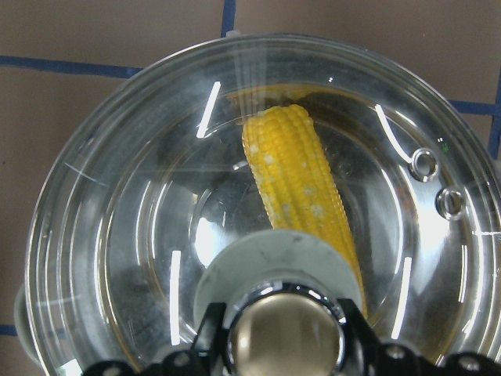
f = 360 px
How far is it from the fingertips to the knob near x=286, y=345? Answer: 4 cm
